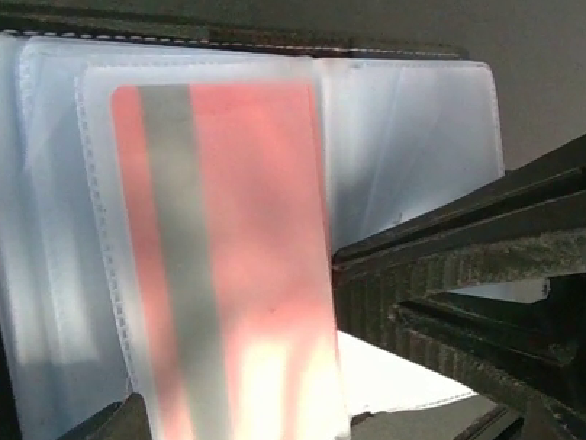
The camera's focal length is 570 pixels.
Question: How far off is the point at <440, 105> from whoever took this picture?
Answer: Maybe 0.161 meters.

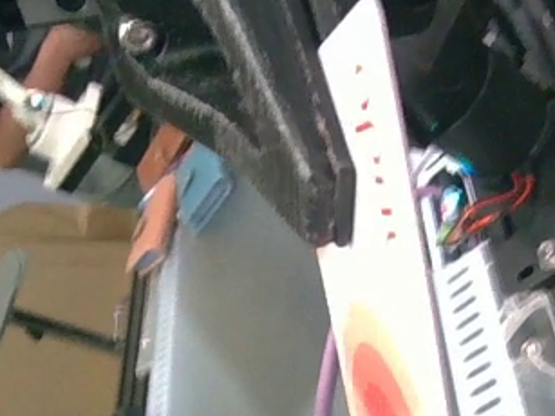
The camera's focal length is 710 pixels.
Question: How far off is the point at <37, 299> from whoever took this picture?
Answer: Maybe 3.223 meters.

